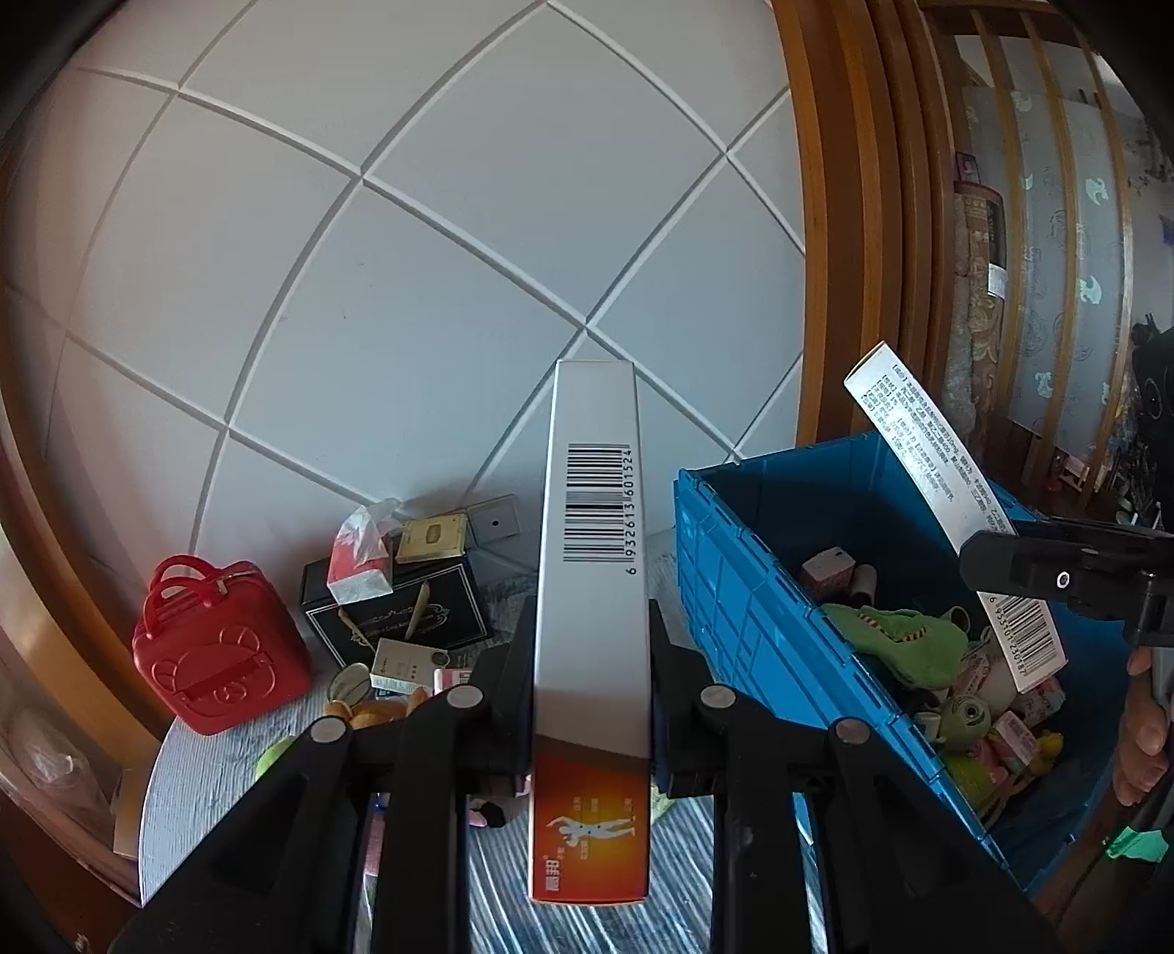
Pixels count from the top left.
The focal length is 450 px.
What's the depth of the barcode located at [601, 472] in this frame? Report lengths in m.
Around 0.123 meters.
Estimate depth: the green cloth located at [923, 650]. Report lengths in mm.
Around 362 millimeters.
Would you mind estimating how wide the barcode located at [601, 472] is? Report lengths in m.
Around 0.018 meters.
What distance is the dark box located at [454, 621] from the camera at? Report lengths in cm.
Around 68.2 centimeters.
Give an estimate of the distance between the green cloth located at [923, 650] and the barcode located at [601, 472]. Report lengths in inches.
Around 18.2 inches.
